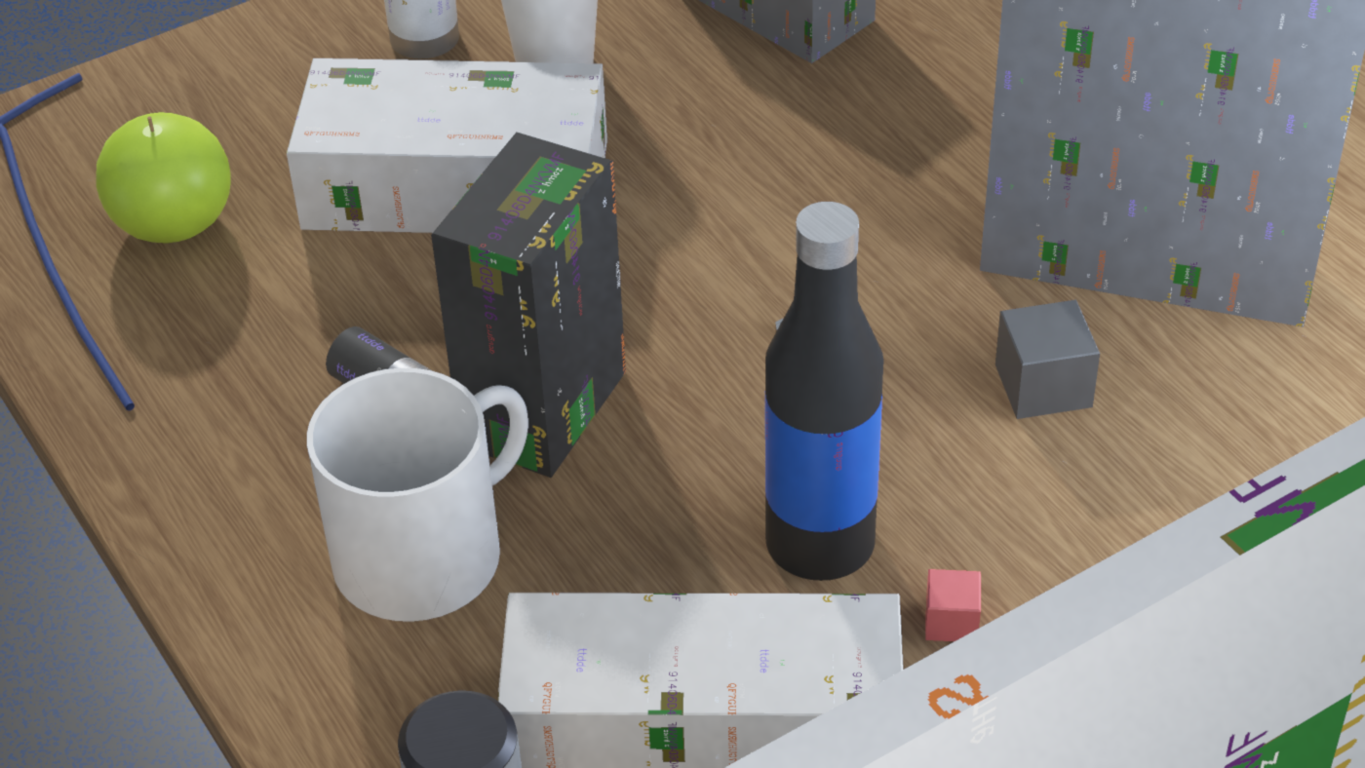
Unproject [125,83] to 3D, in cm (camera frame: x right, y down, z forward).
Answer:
(-37.5, -20.2, 161.3)

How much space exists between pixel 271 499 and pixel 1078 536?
1.471 ft

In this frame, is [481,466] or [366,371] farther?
[366,371]

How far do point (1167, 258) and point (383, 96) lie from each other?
490mm

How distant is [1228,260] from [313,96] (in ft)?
1.861

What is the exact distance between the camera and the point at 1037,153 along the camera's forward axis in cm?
138.4

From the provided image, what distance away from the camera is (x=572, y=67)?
151.0 cm

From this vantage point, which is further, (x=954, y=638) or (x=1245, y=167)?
(x=1245, y=167)

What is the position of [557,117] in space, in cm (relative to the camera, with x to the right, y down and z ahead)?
(-7.7, -16.4, 147.5)

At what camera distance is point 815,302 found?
116.7 centimetres

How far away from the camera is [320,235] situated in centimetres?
150.0

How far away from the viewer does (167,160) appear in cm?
144.7

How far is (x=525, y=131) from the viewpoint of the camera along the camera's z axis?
1.467 meters

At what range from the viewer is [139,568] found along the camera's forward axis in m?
1.311

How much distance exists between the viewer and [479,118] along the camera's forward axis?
4.844ft

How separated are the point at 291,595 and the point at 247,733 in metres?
0.092

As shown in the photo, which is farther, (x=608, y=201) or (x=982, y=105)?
(x=982, y=105)
